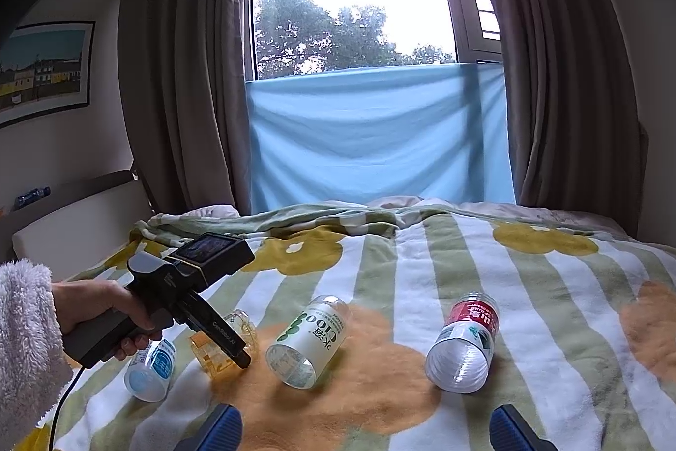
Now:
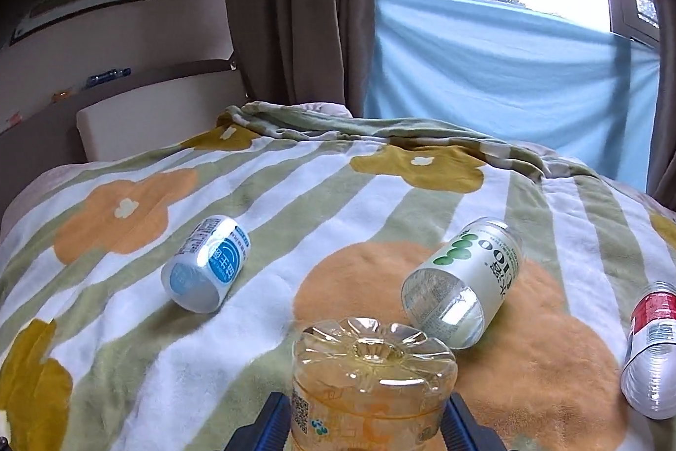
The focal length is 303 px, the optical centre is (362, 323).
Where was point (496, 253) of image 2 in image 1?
[318, 322]
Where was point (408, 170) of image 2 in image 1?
[283, 260]
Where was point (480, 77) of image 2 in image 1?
[344, 145]
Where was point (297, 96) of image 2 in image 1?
[191, 198]
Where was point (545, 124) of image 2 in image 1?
[409, 171]
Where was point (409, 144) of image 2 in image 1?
[285, 233]
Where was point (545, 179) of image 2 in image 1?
[399, 231]
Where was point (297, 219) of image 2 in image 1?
hidden
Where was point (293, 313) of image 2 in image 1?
[211, 390]
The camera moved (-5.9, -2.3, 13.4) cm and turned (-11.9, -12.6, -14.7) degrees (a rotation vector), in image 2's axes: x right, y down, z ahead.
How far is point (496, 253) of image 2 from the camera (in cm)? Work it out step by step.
In image 1: (318, 322)
Lens distortion: too large to triangulate
Estimated depth ≈ 19.3 cm
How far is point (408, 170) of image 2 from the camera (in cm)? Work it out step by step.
In image 1: (283, 260)
Lens distortion: too large to triangulate
Estimated depth ≈ 45.7 cm
